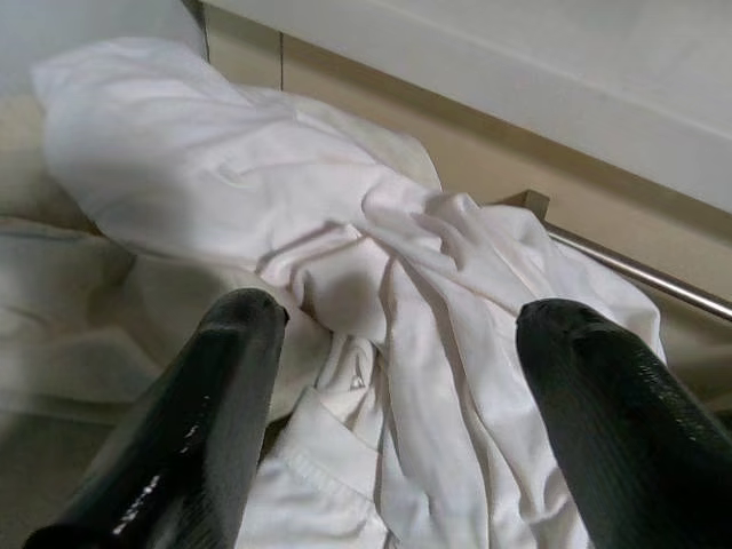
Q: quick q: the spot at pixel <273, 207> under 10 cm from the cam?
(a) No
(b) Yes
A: a
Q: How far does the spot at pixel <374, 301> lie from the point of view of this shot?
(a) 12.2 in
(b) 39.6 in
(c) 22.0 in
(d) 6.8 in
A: d
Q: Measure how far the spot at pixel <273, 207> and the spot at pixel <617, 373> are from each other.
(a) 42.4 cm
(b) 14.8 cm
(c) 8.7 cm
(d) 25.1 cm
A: b
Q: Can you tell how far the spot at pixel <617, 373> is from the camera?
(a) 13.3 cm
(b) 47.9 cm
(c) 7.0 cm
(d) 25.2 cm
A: c
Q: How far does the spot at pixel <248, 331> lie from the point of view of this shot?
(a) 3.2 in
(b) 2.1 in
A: a
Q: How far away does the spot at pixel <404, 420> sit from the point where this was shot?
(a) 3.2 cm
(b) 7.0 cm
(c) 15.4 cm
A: c
